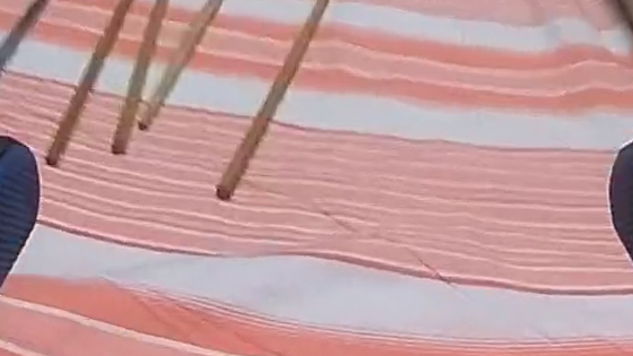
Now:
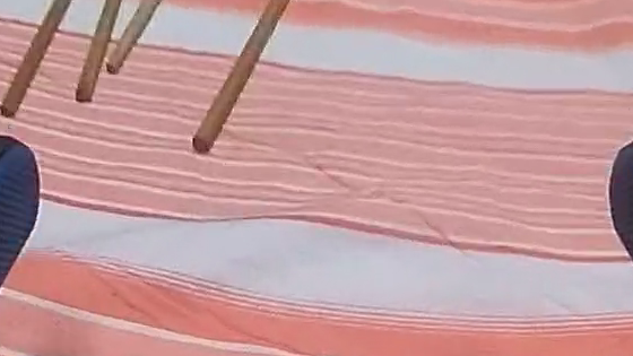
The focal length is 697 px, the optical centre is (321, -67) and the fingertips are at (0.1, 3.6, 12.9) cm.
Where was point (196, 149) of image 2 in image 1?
[219, 196]
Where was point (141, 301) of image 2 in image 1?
[176, 321]
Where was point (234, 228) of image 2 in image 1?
[253, 262]
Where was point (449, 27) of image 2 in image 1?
[441, 93]
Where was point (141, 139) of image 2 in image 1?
[171, 187]
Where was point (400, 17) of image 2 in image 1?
[396, 83]
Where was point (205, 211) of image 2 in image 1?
[227, 249]
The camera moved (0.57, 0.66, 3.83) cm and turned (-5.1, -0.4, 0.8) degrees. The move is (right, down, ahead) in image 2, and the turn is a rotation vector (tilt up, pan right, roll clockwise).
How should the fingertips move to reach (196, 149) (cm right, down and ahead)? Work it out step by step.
Match in image 1: (219, 196)
Lens distortion: large, but it has little effect on this depth
Corrected for the turn = (219, 196) rotated by (5.1, 0.4, -0.8) degrees = (230, 128)
Parallax in x = 230 − 196 = 34 px
Pixels from centre = 230 − 321 = -91 px
Depth = (focal length × move right − pixels from centre × move ahead) / parallax = (697 × 0.57 − (-91) × 3.83) / 34 = (397.29 − (-348.53)) / 34 = 745.82 / 34 = 21.9 cm
Right of the camera ≈ -4.1 cm
Down from the camera ≈ 7.1 cm
From the fingertips = (right, down, depth) − fingertips = (-4.1, 7.1, 21.9) − (0.1, 3.6, 12.9) = (-4.2, 3.5, 9.0) cm
Would the fingertips close on that exact spot? no
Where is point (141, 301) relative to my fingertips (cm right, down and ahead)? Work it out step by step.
Match in image 1: (176, 321)
Lens distortion: too large to triangulate
Depth by eye ≈ 17.0 cm
Right of the camera ≈ -5.0 cm
Down from the camera ≈ 10.2 cm
From the fingertips = (right, down, depth) − fingertips = (-5.0, 10.2, 17.0) − (0.1, 3.6, 12.9) = (-5.1, 6.6, 4.1) cm
Would the fingertips close on that exact spot? no
